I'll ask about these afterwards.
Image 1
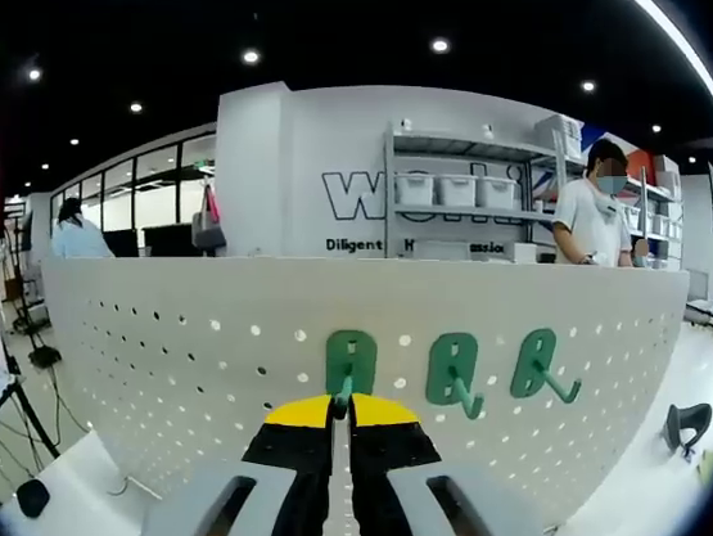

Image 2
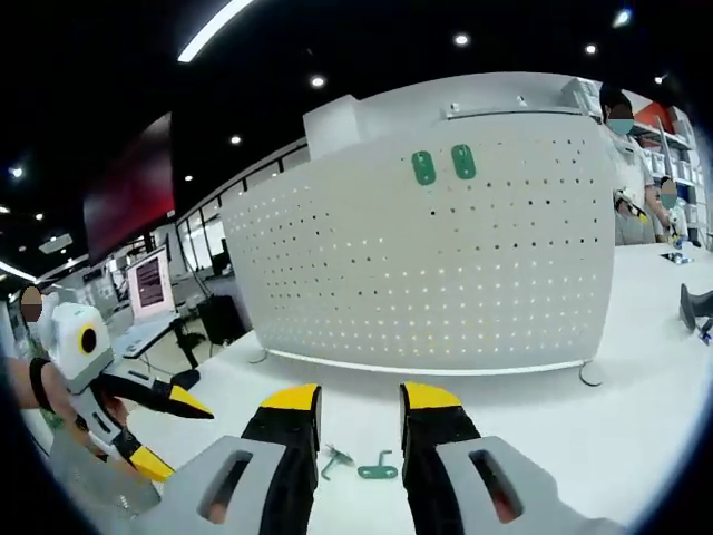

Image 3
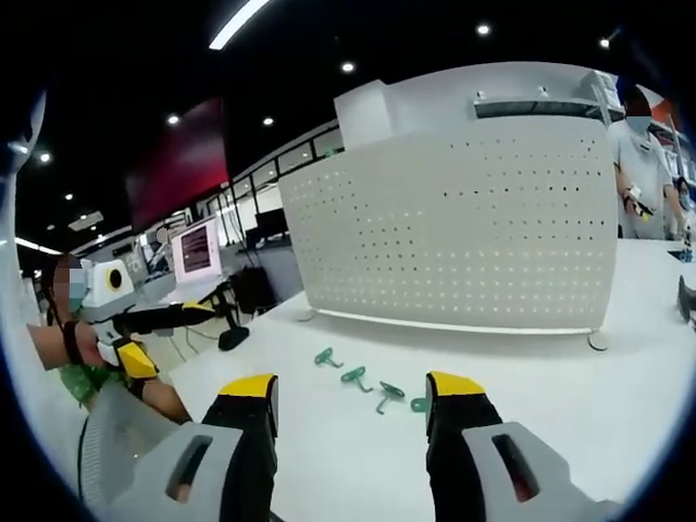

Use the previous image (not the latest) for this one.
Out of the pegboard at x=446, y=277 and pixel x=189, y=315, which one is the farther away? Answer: pixel x=189, y=315
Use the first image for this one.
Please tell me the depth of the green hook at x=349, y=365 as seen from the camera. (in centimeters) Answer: about 13.1 cm
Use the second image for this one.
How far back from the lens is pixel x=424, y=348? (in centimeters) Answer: about 34.9 cm
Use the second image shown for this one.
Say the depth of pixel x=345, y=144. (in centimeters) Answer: about 239.5 cm
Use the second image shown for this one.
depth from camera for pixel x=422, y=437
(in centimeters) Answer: about 6.2 cm
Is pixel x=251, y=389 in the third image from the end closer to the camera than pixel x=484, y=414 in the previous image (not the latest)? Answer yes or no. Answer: yes
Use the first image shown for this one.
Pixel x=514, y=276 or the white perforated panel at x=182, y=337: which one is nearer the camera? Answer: pixel x=514, y=276
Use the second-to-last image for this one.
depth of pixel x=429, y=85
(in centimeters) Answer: about 199.9 cm
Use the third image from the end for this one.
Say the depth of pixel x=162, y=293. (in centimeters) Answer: about 13.6 cm
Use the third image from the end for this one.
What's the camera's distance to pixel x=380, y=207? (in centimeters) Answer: about 244.4 cm
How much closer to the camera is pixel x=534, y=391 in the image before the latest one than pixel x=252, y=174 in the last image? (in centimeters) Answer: 449.1 cm
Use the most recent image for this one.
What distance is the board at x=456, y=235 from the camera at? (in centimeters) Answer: about 35.3 cm
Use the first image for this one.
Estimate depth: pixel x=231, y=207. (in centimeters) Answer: about 227.7 cm
